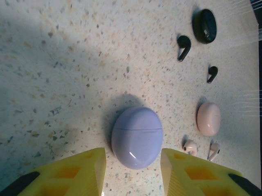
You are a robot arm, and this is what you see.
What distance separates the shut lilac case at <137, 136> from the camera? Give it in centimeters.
12 centimeters
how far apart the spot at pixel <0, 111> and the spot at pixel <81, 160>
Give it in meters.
0.05 meters
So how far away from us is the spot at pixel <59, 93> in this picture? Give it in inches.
4 inches
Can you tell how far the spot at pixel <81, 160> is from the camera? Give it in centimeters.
7 centimeters
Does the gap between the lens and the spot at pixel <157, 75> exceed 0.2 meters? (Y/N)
N
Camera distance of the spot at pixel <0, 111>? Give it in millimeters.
78 millimeters
